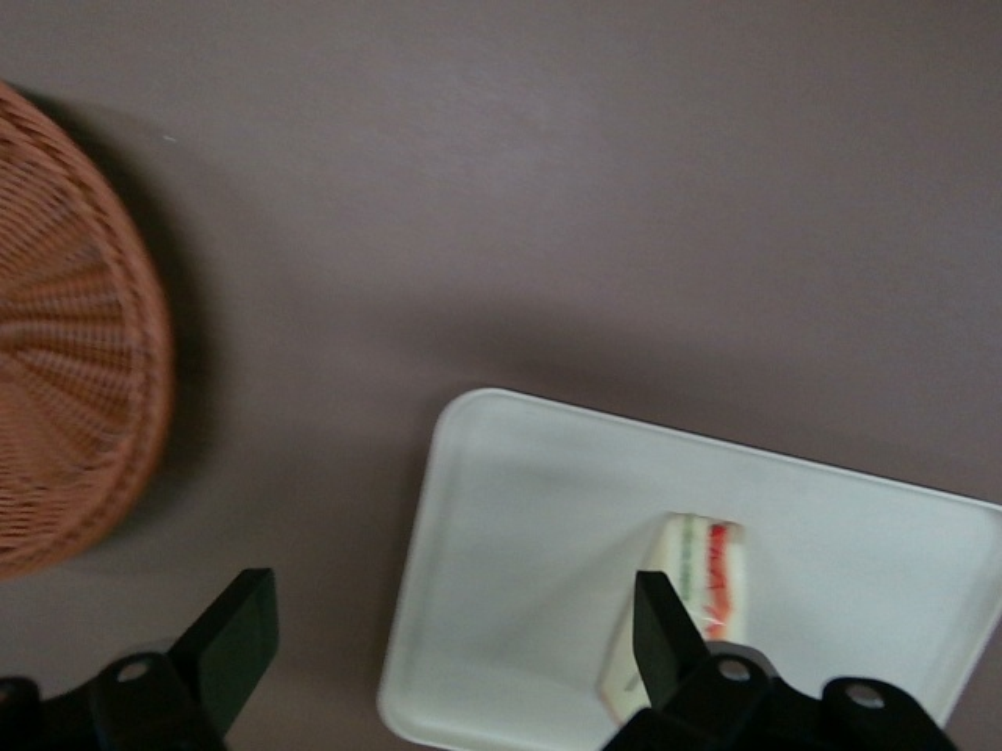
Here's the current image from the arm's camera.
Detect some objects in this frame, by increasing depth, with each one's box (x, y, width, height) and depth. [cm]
1. brown wicker basket: [0, 83, 172, 494]; 35.7 cm
2. white rectangular tray: [379, 390, 623, 361]; 39.0 cm

